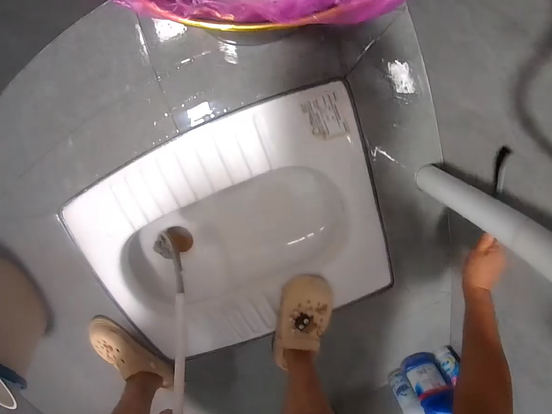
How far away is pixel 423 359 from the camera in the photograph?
64.5 cm

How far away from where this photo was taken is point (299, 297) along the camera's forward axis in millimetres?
507

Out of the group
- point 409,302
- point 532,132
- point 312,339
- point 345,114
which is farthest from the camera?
point 409,302

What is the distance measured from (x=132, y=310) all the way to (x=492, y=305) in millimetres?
668

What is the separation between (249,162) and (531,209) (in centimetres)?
42.1

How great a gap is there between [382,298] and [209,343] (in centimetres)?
40.7

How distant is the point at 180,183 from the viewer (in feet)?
1.477

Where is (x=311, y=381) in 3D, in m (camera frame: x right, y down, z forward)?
(0.054, 0.307, 0.433)

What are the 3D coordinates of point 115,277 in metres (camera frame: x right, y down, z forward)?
(-0.324, 0.131, 0.489)

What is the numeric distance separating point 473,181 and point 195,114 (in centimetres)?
44.0

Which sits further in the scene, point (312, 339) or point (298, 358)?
point (312, 339)

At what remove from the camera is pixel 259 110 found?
0.417 m

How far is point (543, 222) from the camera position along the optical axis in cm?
23.7

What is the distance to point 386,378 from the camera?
2.244 feet

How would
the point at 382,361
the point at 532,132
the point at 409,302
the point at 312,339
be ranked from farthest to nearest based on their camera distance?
the point at 382,361
the point at 409,302
the point at 312,339
the point at 532,132

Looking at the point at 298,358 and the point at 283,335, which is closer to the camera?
the point at 298,358

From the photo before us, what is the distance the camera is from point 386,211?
1.639 ft

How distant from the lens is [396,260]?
0.539m

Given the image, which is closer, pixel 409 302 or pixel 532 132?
pixel 532 132

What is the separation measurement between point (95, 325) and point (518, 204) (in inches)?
31.16

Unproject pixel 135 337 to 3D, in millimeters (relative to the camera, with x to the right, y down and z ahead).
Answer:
(-324, 279, 532)

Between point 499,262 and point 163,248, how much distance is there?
0.543 m

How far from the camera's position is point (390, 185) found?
48.4cm
